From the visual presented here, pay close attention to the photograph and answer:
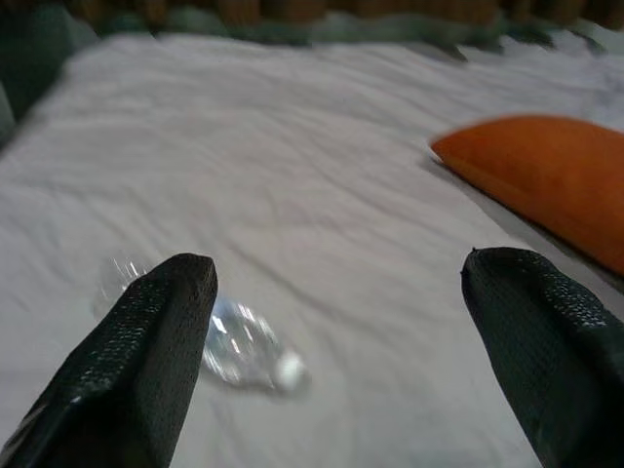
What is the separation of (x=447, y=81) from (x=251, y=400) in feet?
2.578

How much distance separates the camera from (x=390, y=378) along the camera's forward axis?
13.50 inches

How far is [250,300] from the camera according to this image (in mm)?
388

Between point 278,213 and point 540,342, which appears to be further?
point 278,213

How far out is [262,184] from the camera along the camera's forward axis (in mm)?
535

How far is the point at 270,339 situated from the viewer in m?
0.337

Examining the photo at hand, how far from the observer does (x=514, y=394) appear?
0.262ft

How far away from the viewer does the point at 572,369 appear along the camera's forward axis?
0.061 meters

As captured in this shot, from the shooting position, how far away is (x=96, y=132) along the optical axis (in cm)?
60.1

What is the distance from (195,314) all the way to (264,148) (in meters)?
0.541

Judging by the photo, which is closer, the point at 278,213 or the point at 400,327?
the point at 400,327

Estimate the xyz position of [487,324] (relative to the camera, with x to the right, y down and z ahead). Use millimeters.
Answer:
(39, 21, 90)

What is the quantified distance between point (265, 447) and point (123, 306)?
26.6cm

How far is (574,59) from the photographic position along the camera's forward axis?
3.128 feet

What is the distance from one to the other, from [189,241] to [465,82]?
0.708 m

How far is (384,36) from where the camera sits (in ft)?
3.134

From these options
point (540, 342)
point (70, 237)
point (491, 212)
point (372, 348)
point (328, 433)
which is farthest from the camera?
point (491, 212)

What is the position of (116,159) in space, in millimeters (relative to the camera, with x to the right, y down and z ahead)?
(-277, -103, 552)

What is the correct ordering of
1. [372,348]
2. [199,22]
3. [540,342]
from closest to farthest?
[540,342] → [372,348] → [199,22]

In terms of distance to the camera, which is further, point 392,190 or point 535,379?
point 392,190

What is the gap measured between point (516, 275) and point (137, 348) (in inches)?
2.73

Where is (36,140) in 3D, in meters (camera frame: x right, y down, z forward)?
(-0.408, -0.135, 0.577)

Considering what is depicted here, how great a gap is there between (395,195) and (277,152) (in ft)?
0.620
